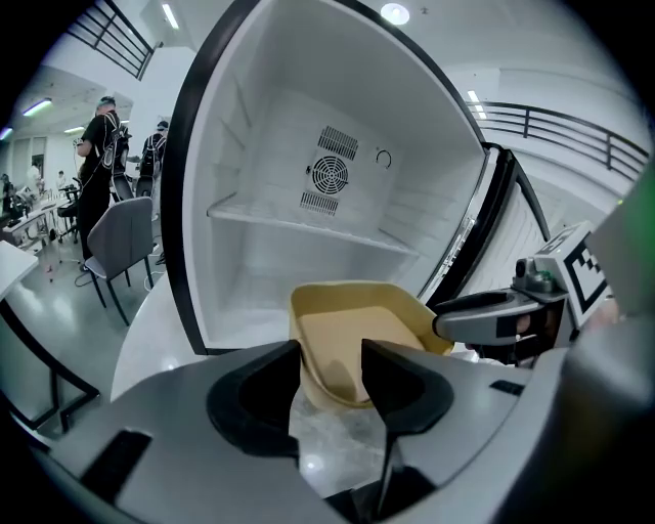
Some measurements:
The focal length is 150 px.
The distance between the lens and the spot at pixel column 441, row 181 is 25 cm.
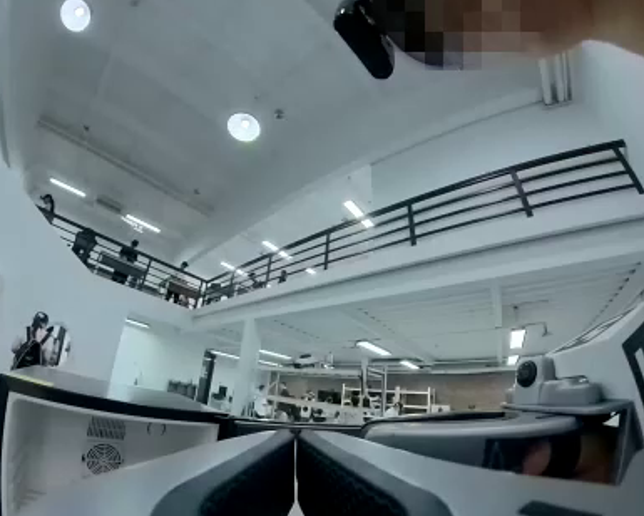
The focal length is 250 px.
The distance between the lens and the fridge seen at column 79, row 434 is 32 cm.
